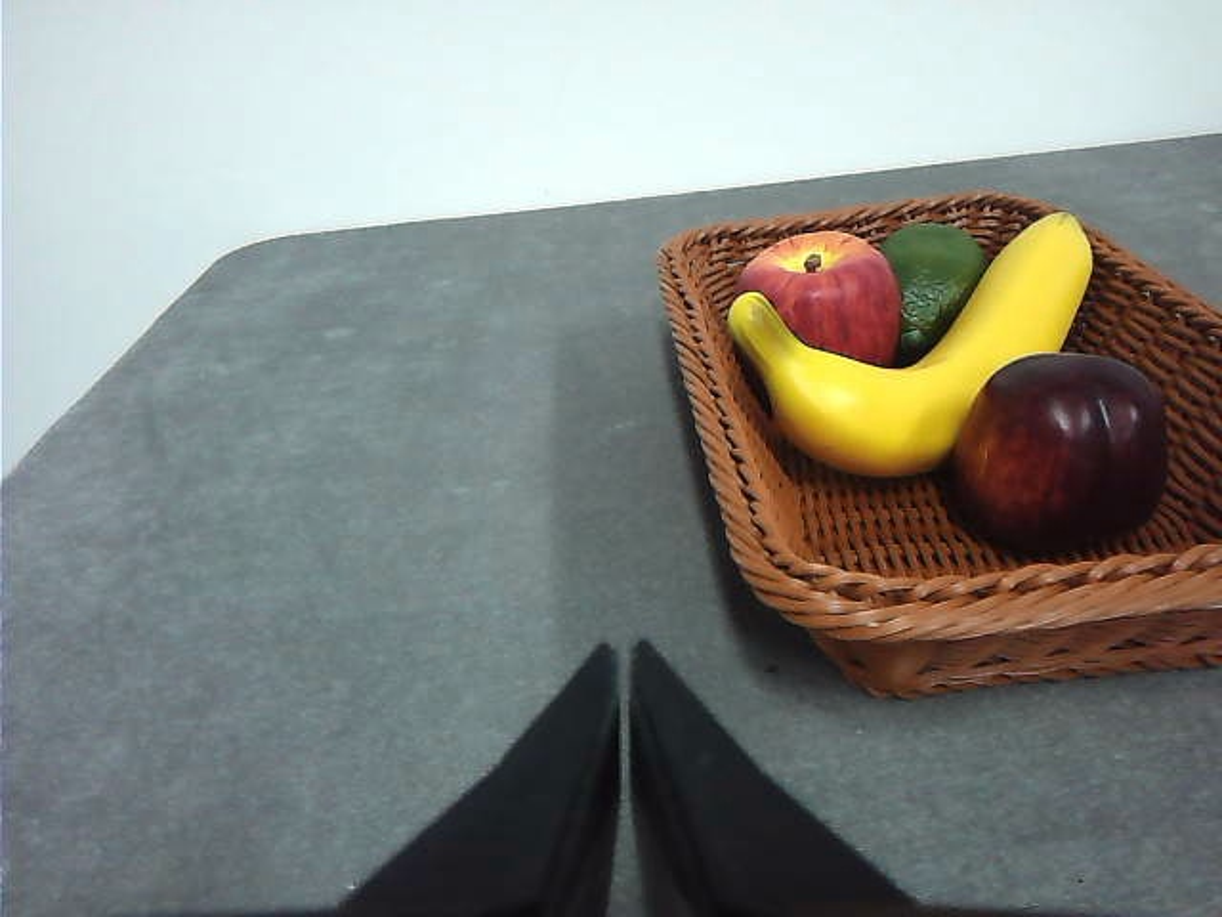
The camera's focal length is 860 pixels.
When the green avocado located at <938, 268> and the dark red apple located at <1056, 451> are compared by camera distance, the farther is the green avocado.
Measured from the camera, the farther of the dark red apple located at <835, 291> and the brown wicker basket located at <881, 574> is the dark red apple.
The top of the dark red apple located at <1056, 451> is 2.8 in above the work surface.
